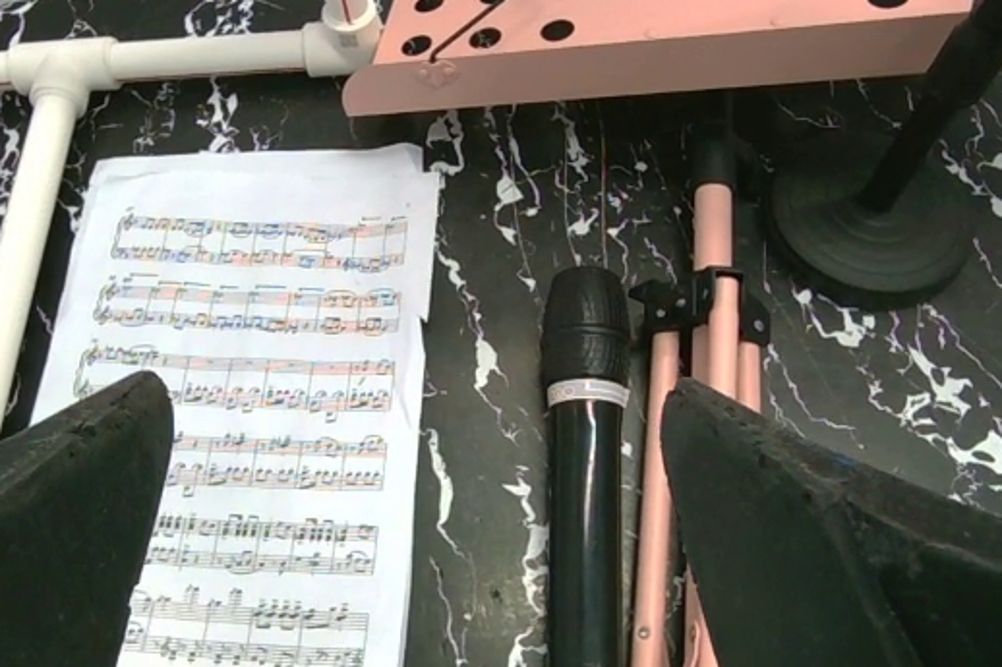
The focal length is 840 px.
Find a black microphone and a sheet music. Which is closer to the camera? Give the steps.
Black microphone: pixel (589, 316), depth ≈ 40.5 cm
Sheet music: pixel (246, 292), depth ≈ 47.3 cm
Comparison: 40.5 < 47.3
Answer: black microphone
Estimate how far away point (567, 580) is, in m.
0.361
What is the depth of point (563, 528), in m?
0.372
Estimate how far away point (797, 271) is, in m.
0.449
